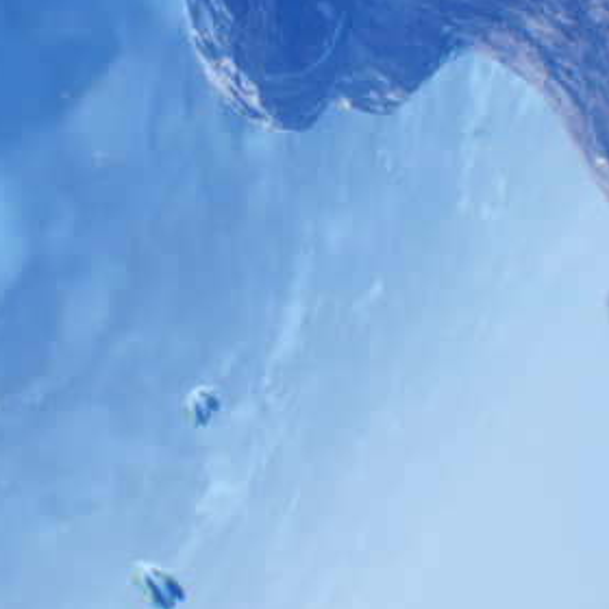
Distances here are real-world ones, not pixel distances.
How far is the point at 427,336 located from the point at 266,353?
13.7 metres

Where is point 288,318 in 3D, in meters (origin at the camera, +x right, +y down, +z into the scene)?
(-0.54, 0.27, 21.56)

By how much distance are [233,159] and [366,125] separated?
5.18 metres

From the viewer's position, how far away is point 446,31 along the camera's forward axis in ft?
28.6

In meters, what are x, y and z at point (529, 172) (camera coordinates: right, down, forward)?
(10.49, -6.34, 32.64)

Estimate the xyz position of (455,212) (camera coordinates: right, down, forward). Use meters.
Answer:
(5.95, -3.83, 27.81)

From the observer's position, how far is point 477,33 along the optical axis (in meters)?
8.79

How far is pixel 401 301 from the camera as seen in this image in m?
28.4

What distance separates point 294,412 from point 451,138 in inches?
438

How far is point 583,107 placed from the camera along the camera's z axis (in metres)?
9.08

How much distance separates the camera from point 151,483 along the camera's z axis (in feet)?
67.6

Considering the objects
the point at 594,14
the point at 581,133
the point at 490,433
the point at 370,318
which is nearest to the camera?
the point at 594,14

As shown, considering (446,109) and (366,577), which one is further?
(366,577)

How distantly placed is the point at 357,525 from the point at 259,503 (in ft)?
50.4

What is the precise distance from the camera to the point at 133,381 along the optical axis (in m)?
17.1

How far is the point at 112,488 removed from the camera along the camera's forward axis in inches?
751

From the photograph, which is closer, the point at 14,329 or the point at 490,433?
the point at 14,329

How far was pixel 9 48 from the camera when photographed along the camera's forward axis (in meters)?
9.57

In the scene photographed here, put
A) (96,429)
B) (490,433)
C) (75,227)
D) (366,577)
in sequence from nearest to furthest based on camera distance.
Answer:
(75,227) < (96,429) < (366,577) < (490,433)

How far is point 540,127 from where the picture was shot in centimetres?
3037

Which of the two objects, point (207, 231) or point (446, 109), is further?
point (446, 109)

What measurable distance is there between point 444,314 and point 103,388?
20.9m

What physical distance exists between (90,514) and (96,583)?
11.5 ft
